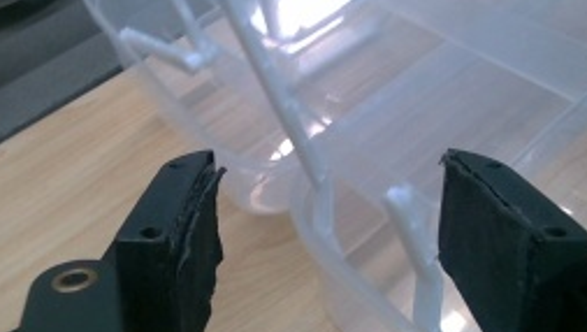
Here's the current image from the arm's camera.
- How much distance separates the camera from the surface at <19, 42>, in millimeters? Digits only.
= 1609
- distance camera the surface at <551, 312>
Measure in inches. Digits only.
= 3.0
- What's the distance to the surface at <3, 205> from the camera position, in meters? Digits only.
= 0.380
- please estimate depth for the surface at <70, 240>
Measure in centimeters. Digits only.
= 35.3
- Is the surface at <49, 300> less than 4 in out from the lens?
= Yes.
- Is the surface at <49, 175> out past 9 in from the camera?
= Yes.
